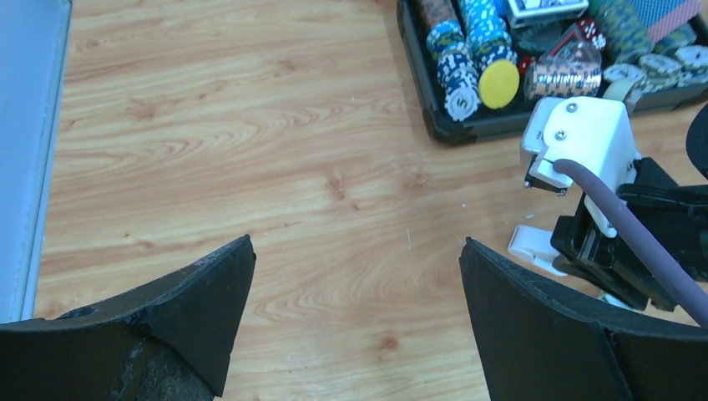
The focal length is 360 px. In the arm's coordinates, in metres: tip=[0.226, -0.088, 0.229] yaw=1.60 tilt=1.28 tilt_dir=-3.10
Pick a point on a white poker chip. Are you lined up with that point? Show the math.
White poker chip: at (659, 66)
Where the gripper would land if lowered straight down: (366, 307)
Offset right in the picture ~ 0.321 m
Offset up in the picture ~ 0.246 m
Picture right, in the arm's axes = (cos(yaw), sin(yaw)) = (cos(1.60), sin(1.60)) = (-0.029, 1.000)
Picture up, in the arm's axes = (-sin(yaw), cos(yaw)) = (-1.000, -0.029)
Move = offset right * picture right + offset up * picture up = 0.321 * (-0.029, 1.000) + 0.246 * (-1.000, -0.029) = (-0.255, 0.314) m
Target = tip + move = (0.226, -0.088) + (-0.255, 0.314) = (-0.029, 0.226) m
Length of the move = sqrt((-0.255)**2 + 0.314**2) = 0.405 m
Lined up (within 0.02 m)? 0.405 >= 0.02, so no
